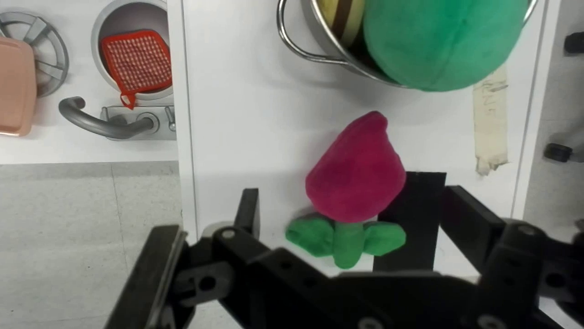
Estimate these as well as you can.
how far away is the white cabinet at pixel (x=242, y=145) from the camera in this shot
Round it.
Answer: Around 9 in.
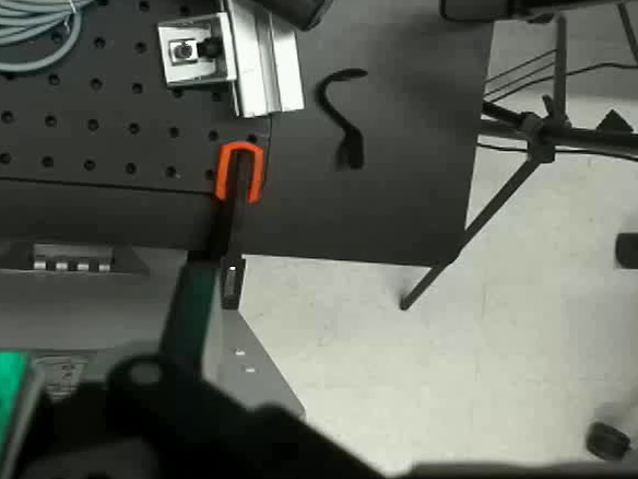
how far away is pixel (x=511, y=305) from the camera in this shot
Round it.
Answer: Around 55 in.
